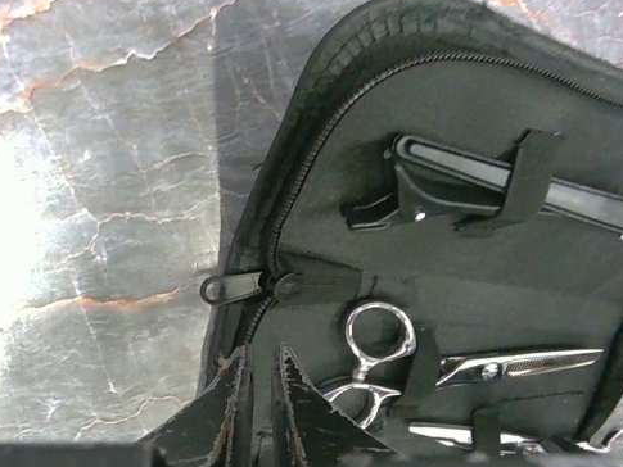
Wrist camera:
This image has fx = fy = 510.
**How big is the gap between the gripper tips and the silver scissors seen at 484,367 (cm)? Just the number.**
11.7

